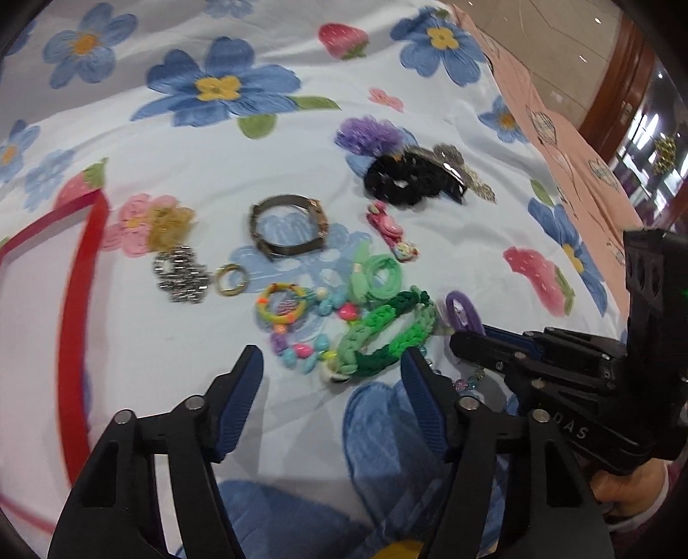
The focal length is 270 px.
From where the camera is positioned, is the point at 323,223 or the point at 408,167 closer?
the point at 323,223

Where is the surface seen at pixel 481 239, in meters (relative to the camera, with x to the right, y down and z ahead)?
(0.155, -0.045, 0.241)

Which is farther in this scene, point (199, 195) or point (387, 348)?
point (199, 195)

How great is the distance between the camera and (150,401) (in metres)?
0.116

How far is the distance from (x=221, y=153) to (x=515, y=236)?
35.3 cm

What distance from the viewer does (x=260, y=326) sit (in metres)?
0.157

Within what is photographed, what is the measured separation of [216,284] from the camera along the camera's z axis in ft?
0.553

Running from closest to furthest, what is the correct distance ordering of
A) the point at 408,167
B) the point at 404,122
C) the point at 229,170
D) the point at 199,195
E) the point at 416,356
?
the point at 416,356 < the point at 199,195 < the point at 229,170 < the point at 408,167 < the point at 404,122

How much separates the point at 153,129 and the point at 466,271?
0.408 metres

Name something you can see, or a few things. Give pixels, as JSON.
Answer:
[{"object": "red tray", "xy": [68, 322]}]

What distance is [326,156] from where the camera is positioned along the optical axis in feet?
0.878

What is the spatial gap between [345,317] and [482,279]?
0.130 m

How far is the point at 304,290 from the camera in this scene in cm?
17.0

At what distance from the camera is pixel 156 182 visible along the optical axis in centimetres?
21.1

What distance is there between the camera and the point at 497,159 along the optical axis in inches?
16.44

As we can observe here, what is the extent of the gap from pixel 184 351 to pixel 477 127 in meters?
0.615

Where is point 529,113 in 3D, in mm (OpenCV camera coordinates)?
(718, -617, 608)

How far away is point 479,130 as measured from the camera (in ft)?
1.394
